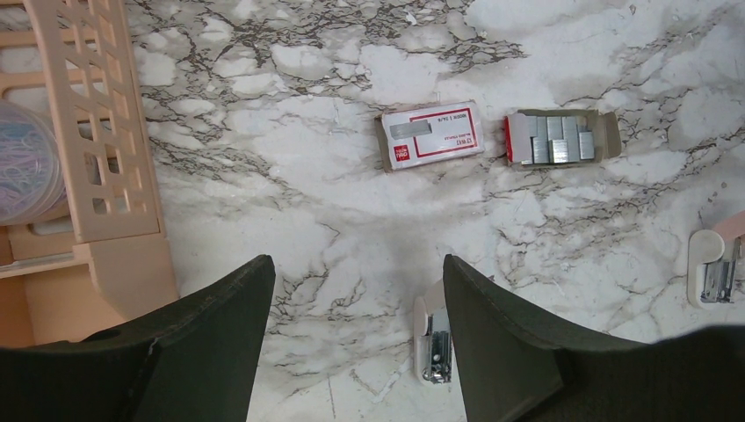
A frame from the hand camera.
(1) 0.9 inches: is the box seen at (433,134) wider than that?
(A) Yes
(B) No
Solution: (A) Yes
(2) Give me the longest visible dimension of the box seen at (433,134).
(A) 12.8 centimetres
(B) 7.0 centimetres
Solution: (B) 7.0 centimetres
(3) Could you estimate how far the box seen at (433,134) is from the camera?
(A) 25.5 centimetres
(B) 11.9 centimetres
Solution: (A) 25.5 centimetres
